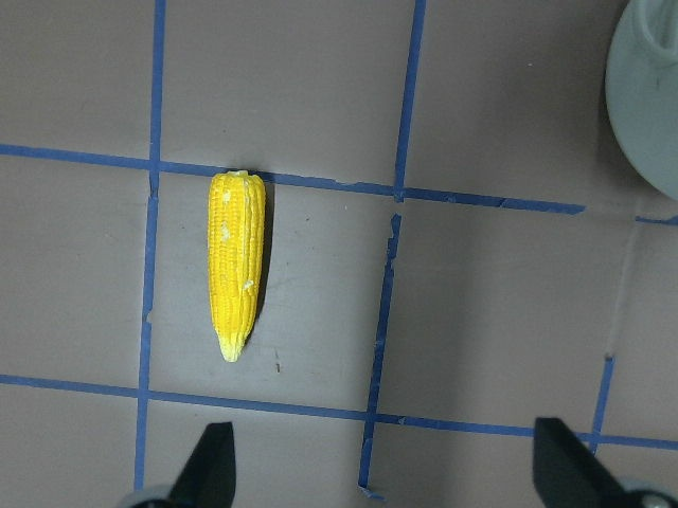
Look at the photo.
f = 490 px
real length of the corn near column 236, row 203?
Around 7.4 inches, longest side.
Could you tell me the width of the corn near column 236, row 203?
Around 1.9 inches, I'd say.
